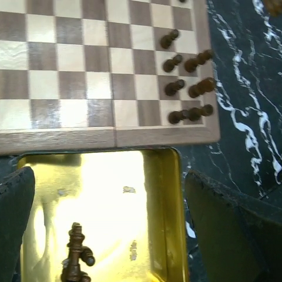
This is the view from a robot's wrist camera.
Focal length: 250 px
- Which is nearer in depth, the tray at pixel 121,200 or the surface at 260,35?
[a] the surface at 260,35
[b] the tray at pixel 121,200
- b
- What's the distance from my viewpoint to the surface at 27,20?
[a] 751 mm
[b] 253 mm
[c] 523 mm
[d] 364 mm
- b
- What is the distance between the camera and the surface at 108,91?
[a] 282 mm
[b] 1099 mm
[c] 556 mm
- a
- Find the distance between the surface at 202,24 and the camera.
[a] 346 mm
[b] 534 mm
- a
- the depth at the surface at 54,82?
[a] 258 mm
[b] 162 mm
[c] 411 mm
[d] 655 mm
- a
